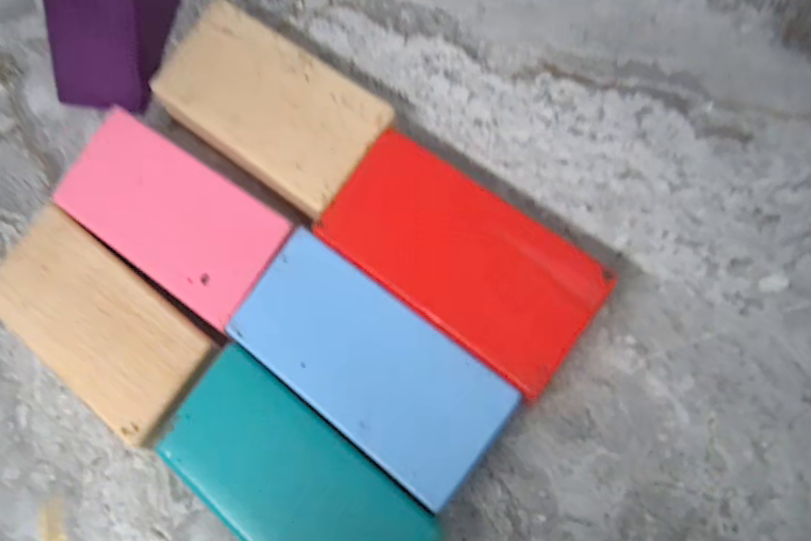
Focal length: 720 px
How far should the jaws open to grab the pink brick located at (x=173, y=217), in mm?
The real width of the pink brick located at (x=173, y=217) is roughly 28 mm.
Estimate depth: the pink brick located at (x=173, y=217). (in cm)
The pink brick located at (x=173, y=217) has a depth from the camera of 17.2 cm.
